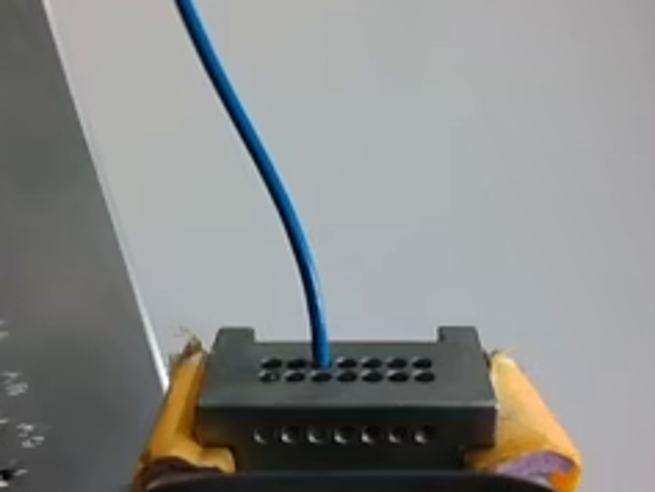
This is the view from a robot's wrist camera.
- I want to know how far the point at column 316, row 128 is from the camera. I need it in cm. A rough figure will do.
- 102 cm
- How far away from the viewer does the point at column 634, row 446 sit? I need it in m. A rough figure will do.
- 1.11 m
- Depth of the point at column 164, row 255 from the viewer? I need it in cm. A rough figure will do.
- 90 cm
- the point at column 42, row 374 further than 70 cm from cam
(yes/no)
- no
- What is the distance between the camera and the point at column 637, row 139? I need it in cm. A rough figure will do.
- 116 cm
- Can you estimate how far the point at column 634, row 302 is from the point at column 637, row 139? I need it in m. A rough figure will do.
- 0.23 m
